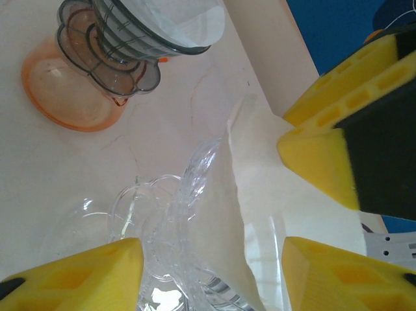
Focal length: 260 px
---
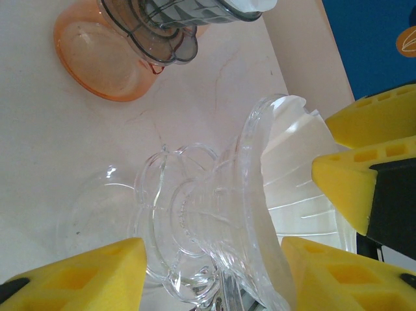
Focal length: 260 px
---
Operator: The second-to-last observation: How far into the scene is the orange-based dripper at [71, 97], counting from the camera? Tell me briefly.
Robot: 27.7 centimeters or so.
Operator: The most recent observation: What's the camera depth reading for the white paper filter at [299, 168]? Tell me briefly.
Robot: Around 14.6 centimeters.
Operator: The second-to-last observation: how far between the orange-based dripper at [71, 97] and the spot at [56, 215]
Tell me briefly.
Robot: 12.8 centimeters
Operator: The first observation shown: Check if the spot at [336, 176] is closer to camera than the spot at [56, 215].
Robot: yes
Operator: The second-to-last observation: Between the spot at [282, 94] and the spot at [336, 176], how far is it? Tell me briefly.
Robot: My estimate is 64.1 centimeters.
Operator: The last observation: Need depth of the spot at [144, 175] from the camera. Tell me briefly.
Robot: That's 27.4 centimeters.
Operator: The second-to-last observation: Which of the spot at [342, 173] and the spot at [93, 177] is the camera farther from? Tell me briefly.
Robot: Farther: the spot at [93, 177]
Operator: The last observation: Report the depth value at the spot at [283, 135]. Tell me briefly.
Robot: That's 13.6 centimeters.
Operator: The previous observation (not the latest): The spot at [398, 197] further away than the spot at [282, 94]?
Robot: no
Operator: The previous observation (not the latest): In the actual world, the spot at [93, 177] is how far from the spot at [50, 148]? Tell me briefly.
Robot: Close to 5.0 centimeters.
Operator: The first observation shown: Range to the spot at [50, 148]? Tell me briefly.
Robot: Somewhere near 24.7 centimeters.
